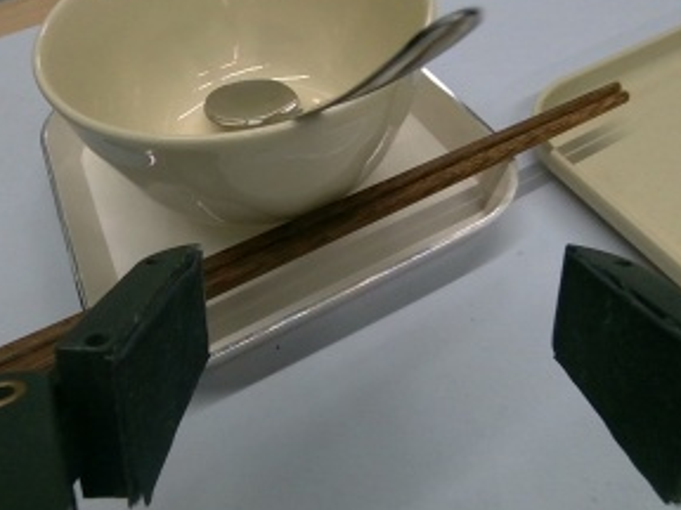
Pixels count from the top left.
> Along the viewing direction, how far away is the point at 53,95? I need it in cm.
13.5 cm
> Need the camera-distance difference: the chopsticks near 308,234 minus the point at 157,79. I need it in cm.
-3.7 cm
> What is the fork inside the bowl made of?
It's a spoon, not a fork; it looks metal.
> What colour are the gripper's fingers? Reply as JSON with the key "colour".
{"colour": "black"}
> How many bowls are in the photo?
Just one
